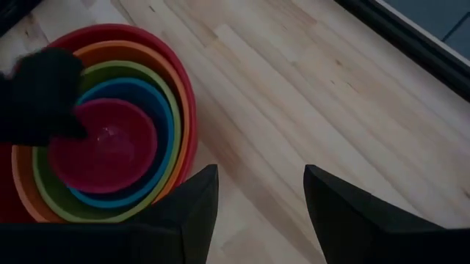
(1) left or right: which way must the blue bowl at <129, 89> shift to be centred horizontally in the frame?
Solution: right
(2) Can you tell me which way the gripper should slide sideways to line up with the pink bowl at <100, 163>?
Solution: left
(3) Would the fingertips end up beyond the orange bowl at <103, 51> if the gripper moved forward exactly 10 inches? Return a boolean.
Solution: true
(4) Should the pink bowl at <100, 163> go down or up in the frame in order to reach the orange bowl at <103, 51>?
Solution: up
(5) What direction should the gripper shift laterally to get closer to the orange bowl at <103, 51>?
Solution: left
